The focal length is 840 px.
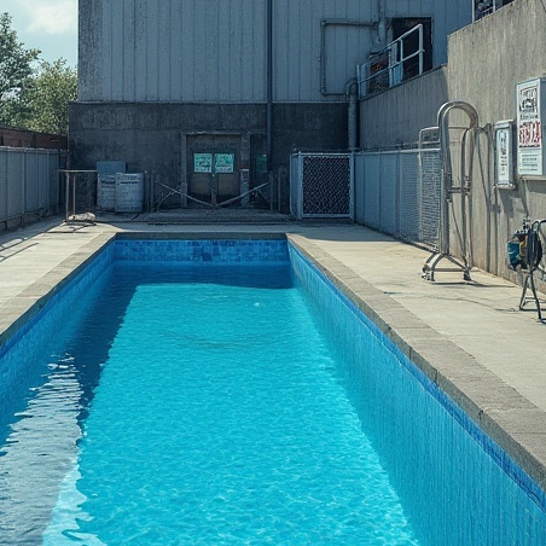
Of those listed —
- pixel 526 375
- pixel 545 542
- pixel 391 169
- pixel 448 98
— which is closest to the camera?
pixel 545 542

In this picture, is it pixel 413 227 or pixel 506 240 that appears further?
pixel 413 227

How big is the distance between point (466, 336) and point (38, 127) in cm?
5511

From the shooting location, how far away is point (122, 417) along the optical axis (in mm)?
6669

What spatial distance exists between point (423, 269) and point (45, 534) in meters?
7.47

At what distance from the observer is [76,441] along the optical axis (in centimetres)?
607

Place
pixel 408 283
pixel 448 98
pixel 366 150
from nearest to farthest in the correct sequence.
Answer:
pixel 408 283
pixel 448 98
pixel 366 150

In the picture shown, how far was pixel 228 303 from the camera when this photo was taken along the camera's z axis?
38.9ft

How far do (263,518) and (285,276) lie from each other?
1022 centimetres

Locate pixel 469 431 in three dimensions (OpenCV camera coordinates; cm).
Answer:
(116, 93, 527)

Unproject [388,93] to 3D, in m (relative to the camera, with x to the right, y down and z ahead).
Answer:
(2.54, -3.97, 18.39)

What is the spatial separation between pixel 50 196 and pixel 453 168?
13.4 metres

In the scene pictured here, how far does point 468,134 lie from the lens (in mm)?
12010

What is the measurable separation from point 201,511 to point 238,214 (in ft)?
56.4

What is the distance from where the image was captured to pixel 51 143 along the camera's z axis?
84.9 feet

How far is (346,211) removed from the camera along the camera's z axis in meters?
22.0

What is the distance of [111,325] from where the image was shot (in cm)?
1021

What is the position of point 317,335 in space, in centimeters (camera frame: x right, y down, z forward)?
(50, 70, 997)

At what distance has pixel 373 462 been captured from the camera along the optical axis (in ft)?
19.5

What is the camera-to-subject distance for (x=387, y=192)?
17.2 m

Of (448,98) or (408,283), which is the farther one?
(448,98)

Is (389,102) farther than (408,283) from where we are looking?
Yes

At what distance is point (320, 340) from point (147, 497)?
4.75 m
